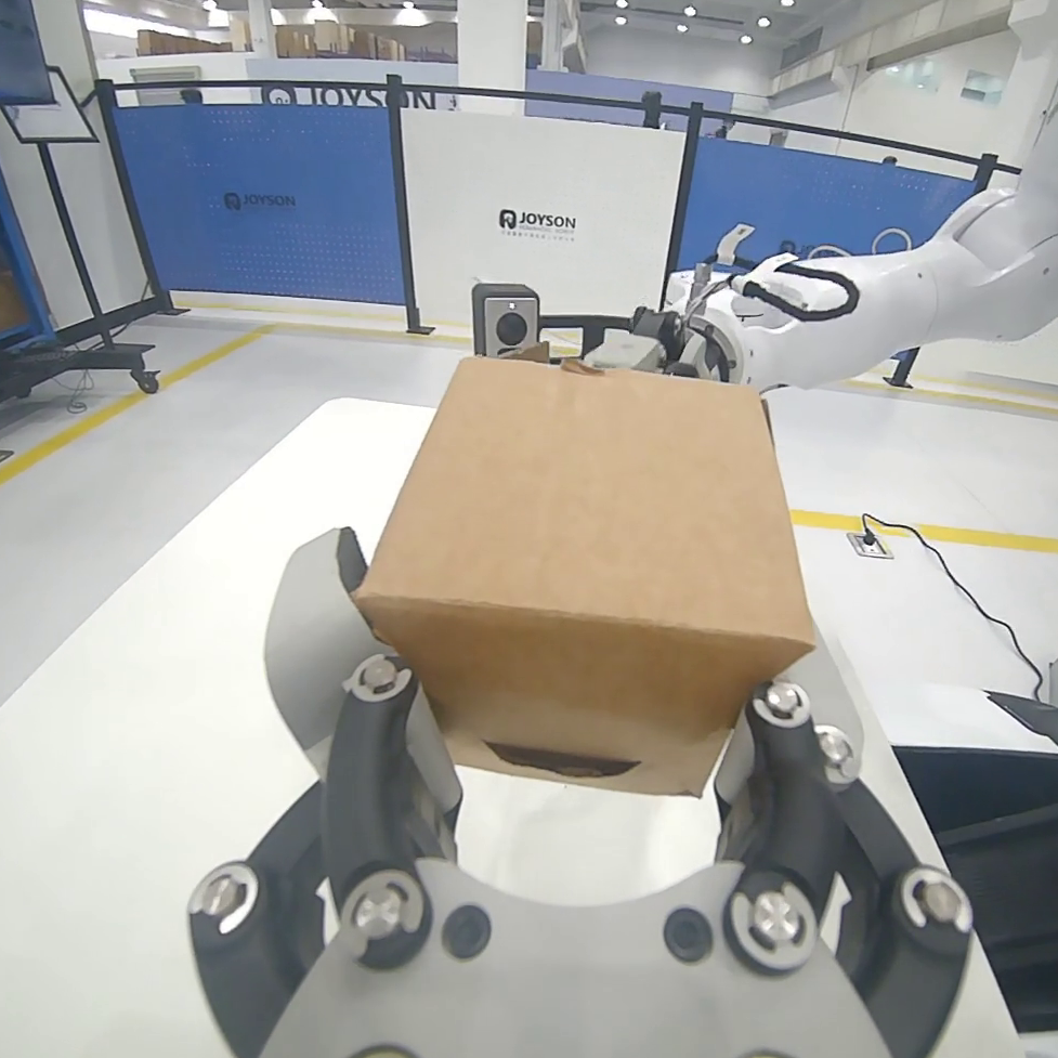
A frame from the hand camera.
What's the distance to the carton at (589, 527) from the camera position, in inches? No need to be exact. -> 4
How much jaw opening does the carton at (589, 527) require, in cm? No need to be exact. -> 7
